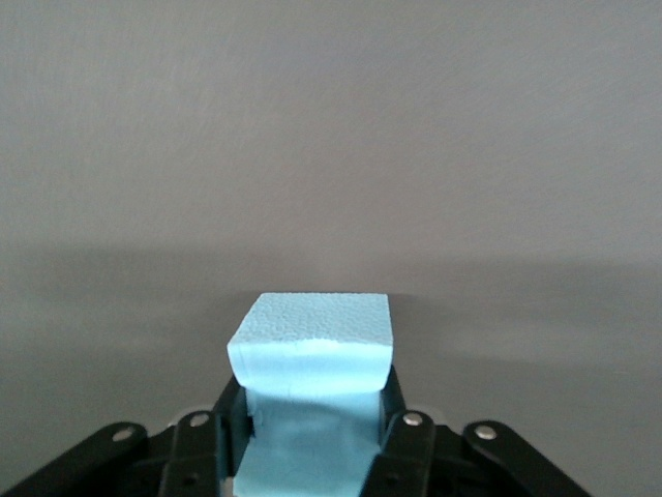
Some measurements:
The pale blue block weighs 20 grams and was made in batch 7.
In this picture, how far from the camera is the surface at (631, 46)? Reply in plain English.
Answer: The surface at (631, 46) lies at roughly 18.0cm from the camera.
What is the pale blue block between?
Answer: The pale blue block is between two black fingers.
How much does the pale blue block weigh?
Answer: 20 grams
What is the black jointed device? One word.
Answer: Gripper
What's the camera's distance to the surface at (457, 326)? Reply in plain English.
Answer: In camera coordinates, the surface at (457, 326) has a depth of 20.7cm.
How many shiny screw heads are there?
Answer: Four screw heads
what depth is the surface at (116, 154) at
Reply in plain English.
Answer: The surface at (116, 154) sits 19.7cm from the camera.
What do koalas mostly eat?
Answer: Koalas mostly eat eucalyptus leaves.
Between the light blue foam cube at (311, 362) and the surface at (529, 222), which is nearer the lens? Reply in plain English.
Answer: Of the light blue foam cube at (311, 362) and the surface at (529, 222), the one nearer the lens is the light blue foam cube at (311, 362).
